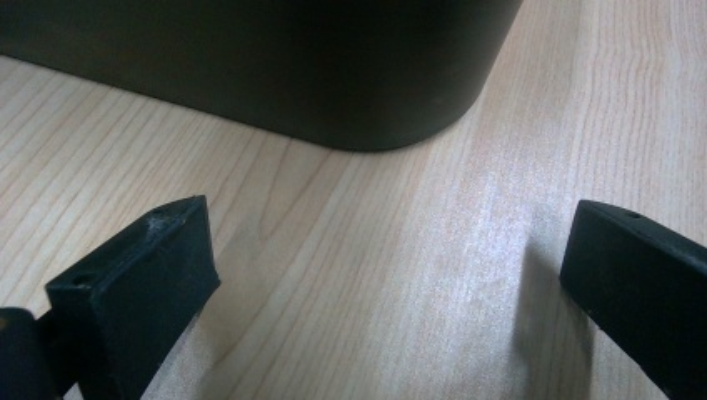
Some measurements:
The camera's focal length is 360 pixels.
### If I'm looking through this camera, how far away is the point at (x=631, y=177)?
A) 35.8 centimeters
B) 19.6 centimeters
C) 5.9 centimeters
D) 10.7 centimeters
D

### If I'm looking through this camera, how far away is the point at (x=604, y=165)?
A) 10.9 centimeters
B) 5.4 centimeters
A

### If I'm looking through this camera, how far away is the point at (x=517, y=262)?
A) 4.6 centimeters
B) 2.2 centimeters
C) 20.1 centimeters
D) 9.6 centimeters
D

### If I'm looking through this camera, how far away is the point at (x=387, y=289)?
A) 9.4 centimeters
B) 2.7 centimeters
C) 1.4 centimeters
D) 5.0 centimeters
A

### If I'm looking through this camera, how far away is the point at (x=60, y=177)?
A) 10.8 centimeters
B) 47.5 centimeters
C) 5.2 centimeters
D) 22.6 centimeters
A

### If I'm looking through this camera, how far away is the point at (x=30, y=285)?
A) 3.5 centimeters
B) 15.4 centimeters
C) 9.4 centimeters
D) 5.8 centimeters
C

